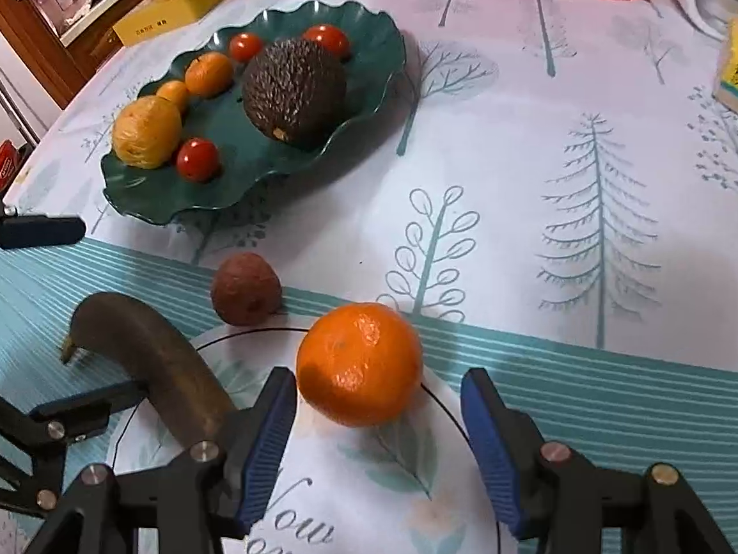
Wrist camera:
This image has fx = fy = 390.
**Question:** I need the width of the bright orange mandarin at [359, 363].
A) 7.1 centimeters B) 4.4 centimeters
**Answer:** B

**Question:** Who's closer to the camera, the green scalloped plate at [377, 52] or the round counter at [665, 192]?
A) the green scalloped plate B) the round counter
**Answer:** B

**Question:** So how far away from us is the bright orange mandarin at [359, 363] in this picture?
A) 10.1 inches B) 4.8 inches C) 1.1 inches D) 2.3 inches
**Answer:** B

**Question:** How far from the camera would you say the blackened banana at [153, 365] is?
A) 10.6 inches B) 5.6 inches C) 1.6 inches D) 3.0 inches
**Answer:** B

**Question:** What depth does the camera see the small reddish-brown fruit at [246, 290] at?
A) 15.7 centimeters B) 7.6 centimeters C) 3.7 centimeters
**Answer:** A

